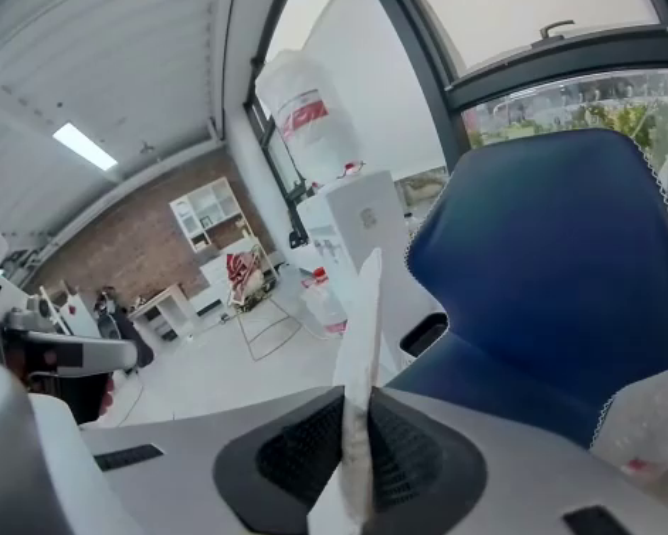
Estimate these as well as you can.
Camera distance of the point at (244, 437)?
54 millimeters.
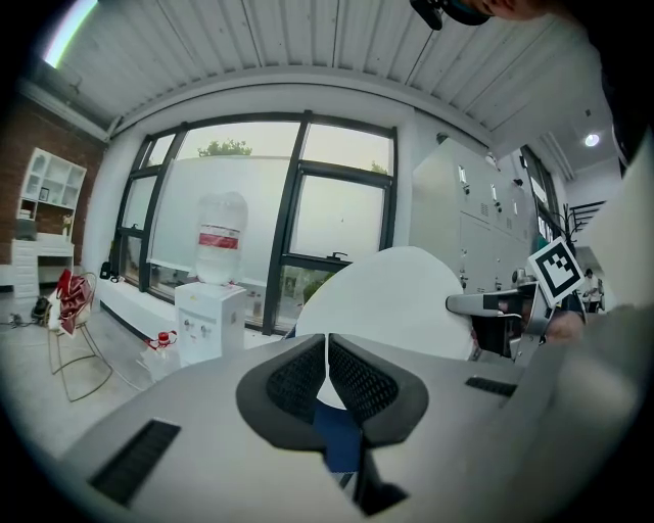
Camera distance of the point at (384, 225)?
1335 millimeters.
